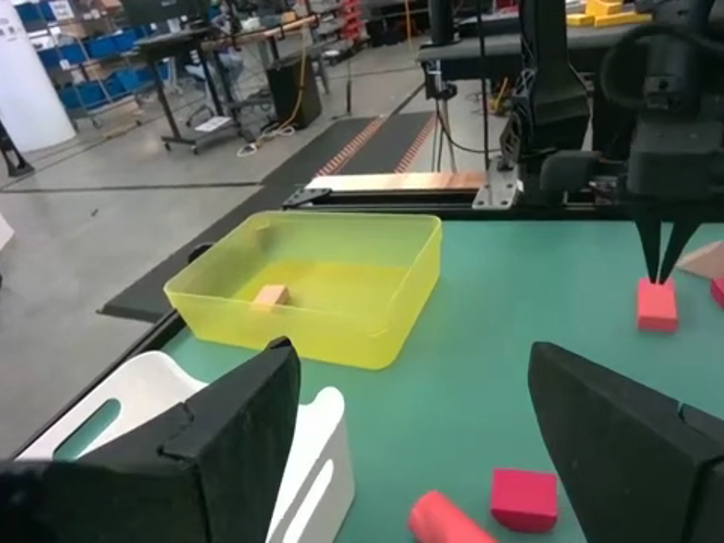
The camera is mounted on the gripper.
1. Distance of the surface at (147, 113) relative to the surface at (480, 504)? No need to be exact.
I'd say 622 cm.
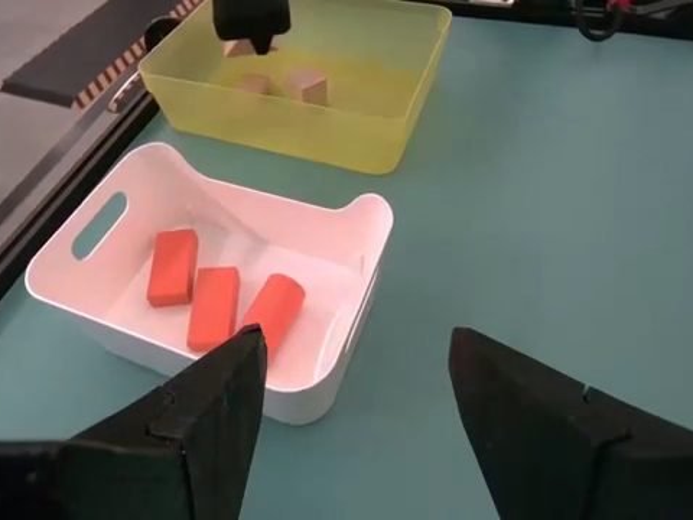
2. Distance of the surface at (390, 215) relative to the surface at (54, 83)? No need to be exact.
I'd say 232 cm.
